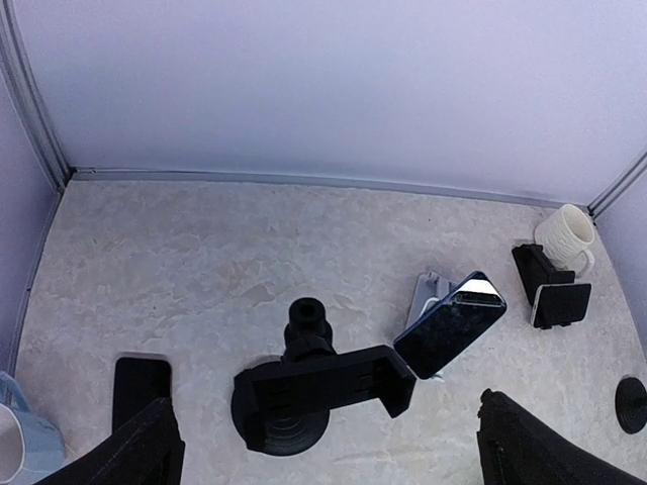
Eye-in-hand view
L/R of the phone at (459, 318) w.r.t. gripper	right
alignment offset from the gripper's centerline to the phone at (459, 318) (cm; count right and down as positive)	[17, 18]
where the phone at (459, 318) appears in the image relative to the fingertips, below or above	above
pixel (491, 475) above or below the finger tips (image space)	below
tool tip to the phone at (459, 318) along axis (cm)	27
